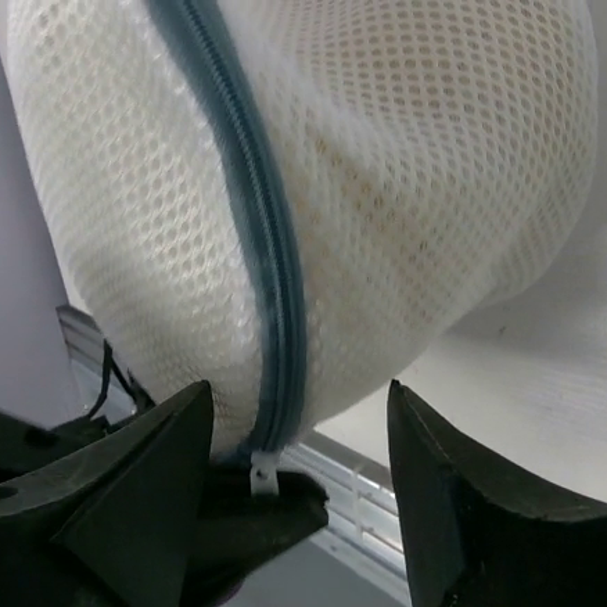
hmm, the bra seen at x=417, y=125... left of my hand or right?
right
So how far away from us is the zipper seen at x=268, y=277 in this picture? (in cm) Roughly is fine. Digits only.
12
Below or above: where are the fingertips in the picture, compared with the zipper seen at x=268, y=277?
below
